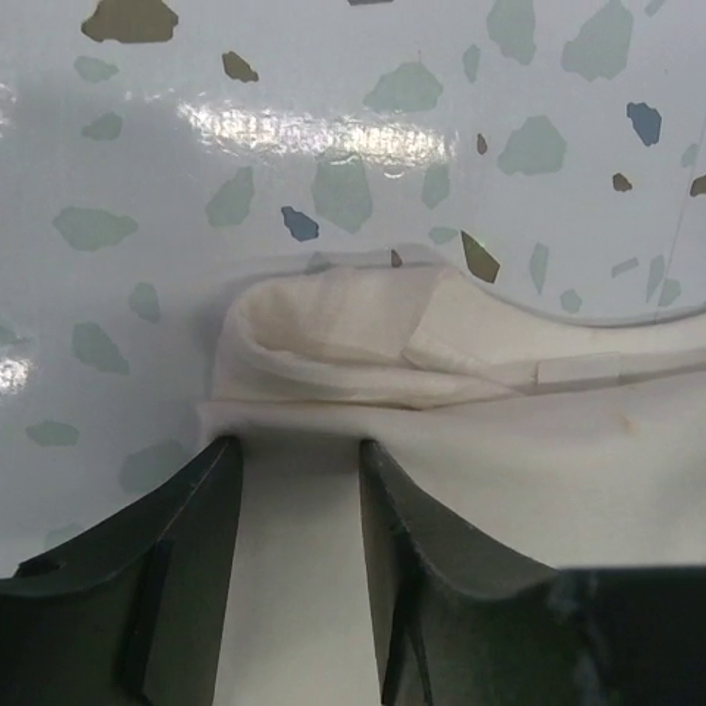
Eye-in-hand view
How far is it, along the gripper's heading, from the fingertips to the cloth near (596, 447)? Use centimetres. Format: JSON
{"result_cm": 1.5}
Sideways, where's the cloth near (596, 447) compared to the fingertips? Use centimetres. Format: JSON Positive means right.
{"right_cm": 9.0}
